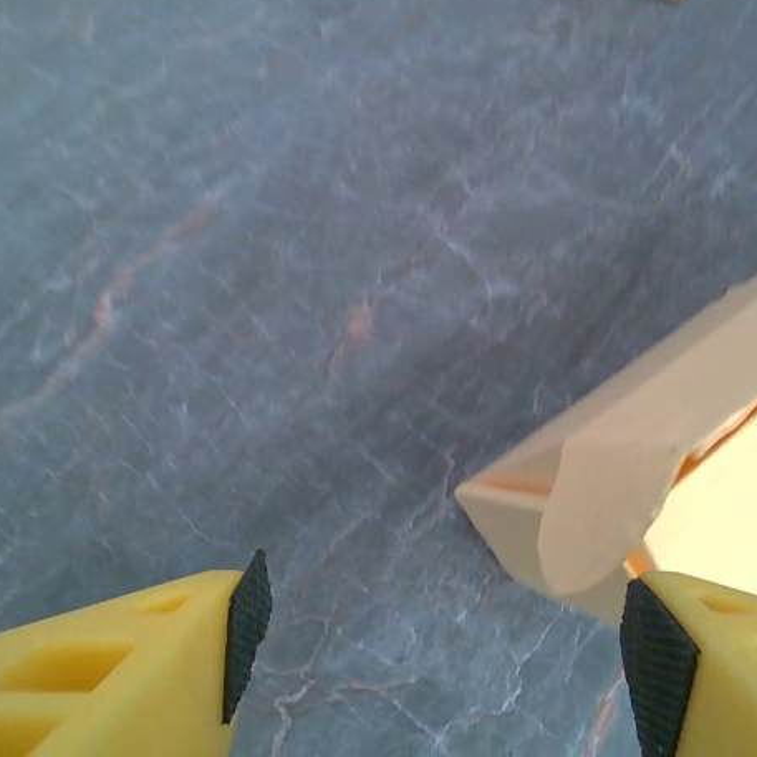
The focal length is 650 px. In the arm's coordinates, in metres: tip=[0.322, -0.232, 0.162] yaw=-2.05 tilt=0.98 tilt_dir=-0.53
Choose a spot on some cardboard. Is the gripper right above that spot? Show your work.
Cardboard: pixel (711, 466)
Spot straight below the gripper: (413, 683)
Offset right in the image ≈ 0.063 m
Offset up in the image ≈ 0.036 m
Image right, in the arm's axes = (cos(yaw), sin(yaw)) = (cos(-2.05), sin(-2.05)) = (-0.461, -0.887)
Image up, in the arm's axes = (-sin(yaw), cos(yaw)) = (0.887, -0.461)
Move = offset right × image right + offset up × image up = 0.063 × (-0.461, -0.887) + 0.036 × (0.887, -0.461) = (0.003, -0.072) m
New position = tip + move = (0.322, -0.232) + (0.003, -0.072) = (0.325, -0.304) m
Distance to move = √(0.003² + (-0.072)²) = 0.072 m
Lined up (within 0.02 m)? 0.072 ≥ 0.02, so no
